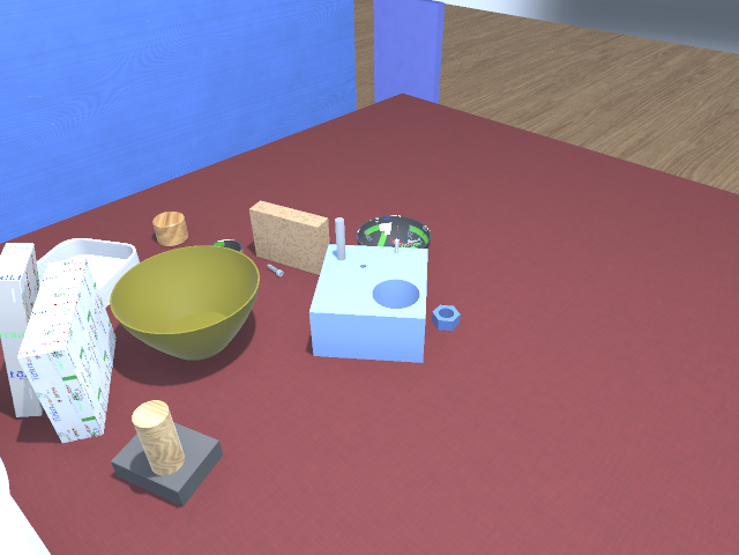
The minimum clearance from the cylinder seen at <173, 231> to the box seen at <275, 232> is 106 millimeters.
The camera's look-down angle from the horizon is 37°.
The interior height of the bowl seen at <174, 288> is 63 millimeters.
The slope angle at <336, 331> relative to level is 90°.
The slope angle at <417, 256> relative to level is 0°.
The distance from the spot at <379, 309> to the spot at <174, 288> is 230 millimeters.
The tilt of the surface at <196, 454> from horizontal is 1°.
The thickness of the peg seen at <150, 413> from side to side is 26 millimeters.
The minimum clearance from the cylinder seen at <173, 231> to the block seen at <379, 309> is 221 millimeters.
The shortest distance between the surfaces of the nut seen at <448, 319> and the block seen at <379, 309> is 8 millimeters.
